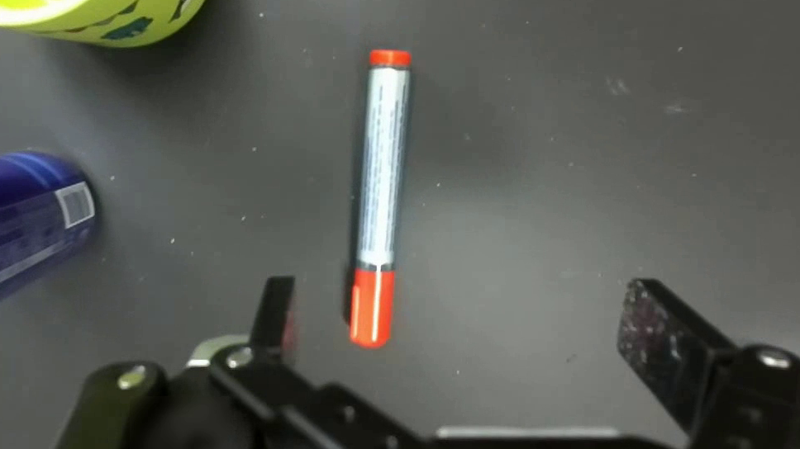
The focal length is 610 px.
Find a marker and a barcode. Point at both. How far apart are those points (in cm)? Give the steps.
Marker: pixel (388, 61), depth ≈ 25.0 cm
Barcode: pixel (76, 199), depth ≈ 25.4 cm
Gap in the image plane ≈ 14.3 cm
Depth gap = 25.4 - 25.0 = 0.4 cm
Distance = √(gap in the image plane² + depth gap²) = √(14.3² + 0.4²) = 14.3 cm
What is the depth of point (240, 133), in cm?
27.0
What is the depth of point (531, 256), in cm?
28.4
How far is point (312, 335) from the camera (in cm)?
29.1
